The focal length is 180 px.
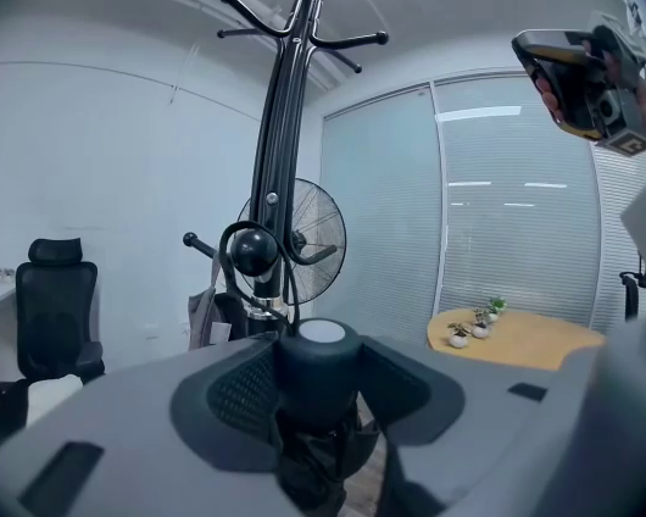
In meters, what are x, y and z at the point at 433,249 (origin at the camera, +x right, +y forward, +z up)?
(0.746, 1.135, 0.058)

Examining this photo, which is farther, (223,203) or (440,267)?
(223,203)

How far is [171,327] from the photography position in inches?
41.05

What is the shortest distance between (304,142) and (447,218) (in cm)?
150.0

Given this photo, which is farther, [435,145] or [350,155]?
[350,155]

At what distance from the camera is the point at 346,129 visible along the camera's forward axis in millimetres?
1470

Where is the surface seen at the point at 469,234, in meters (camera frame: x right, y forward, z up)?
(0.936, 0.986, 0.145)

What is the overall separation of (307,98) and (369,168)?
1.332 m

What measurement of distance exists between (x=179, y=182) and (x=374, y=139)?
1521 mm

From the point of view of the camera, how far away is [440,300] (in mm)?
1117

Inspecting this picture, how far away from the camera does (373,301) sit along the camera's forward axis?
1.427 metres

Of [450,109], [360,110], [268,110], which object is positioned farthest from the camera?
[360,110]

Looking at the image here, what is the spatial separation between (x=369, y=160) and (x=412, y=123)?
17.54 inches

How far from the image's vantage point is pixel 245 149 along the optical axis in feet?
4.420

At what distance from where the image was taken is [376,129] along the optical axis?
1306 mm

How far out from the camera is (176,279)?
41.75 inches

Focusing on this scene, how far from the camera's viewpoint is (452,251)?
41.64 inches
